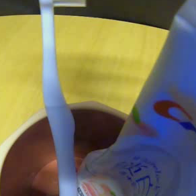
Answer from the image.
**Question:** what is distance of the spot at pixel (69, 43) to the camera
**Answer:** 35.1 cm.

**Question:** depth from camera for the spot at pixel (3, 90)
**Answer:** 29.4 cm.

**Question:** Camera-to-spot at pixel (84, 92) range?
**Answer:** 28.6 cm.

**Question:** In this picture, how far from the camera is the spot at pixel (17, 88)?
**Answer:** 29.4 cm.

